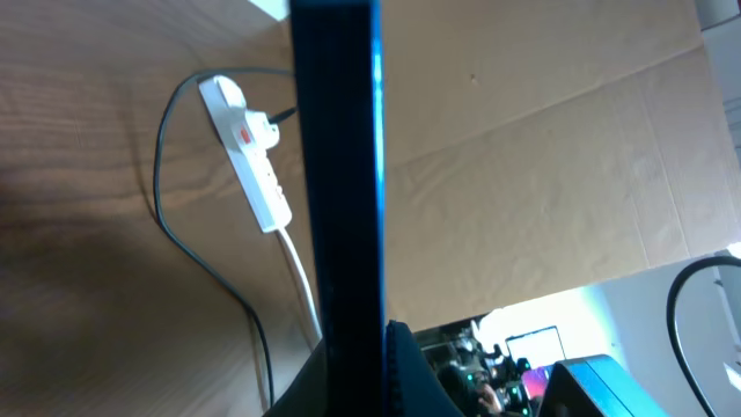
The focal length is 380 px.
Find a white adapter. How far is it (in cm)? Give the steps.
Position in the image: (248, 133)
Edges: (223, 77), (289, 222)
Apparent size = sqrt((289 - 223)^2 + (222 - 77)^2) = 159 px
True size ≈ 20.6 cm
Depth = focal length * true size / apparent size = 380 * 20.6 / 159 = 49.2 cm
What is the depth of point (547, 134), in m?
0.82
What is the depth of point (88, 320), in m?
0.25
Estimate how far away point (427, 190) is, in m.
0.90
